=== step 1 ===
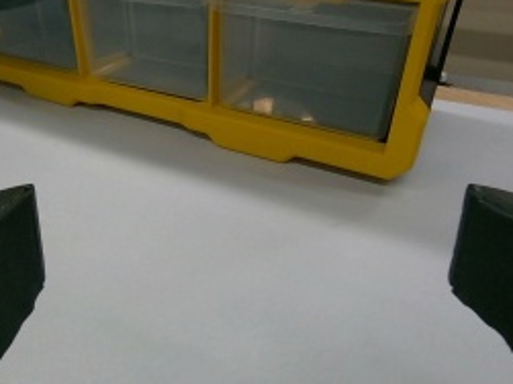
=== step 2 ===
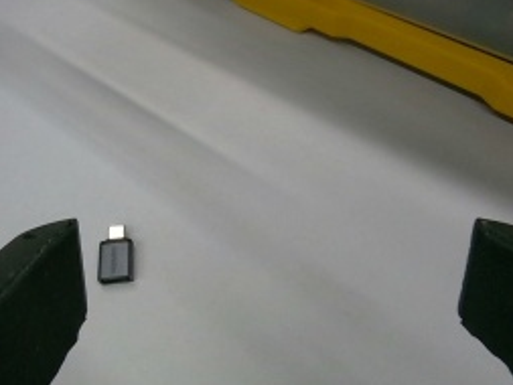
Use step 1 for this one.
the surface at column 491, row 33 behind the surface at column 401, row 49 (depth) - 1029 millimetres
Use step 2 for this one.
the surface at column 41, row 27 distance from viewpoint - 282 millimetres
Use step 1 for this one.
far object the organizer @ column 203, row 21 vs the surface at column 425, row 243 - The organizer @ column 203, row 21
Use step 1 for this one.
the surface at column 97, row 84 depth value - 337 millimetres
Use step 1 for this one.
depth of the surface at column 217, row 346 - 178 millimetres
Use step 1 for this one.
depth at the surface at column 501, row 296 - 89 millimetres
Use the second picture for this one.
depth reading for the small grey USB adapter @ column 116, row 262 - 182 millimetres
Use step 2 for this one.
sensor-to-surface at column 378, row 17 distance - 238 millimetres
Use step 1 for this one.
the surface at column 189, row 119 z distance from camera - 313 millimetres
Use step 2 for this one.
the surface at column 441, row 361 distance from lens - 163 millimetres
